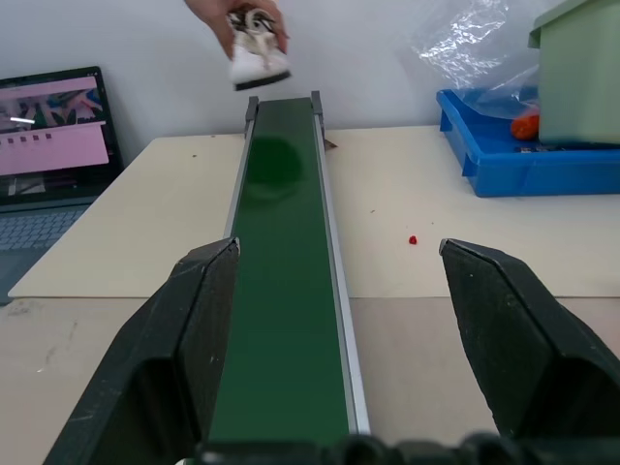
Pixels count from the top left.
Q1. how far away is point (508,175) from the camera in this shot
[millimeters] No need to be exact. Format: JSON
A1. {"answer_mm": 431}

Q2. Is the distance from the camera to point (556,136) greater than the distance to point (216,354)? Format: JSON
A2. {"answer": true}

Q3. Does point (194,259) lie farther from the camera than the shoe near (258,54)? Format: JSON
A3. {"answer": false}

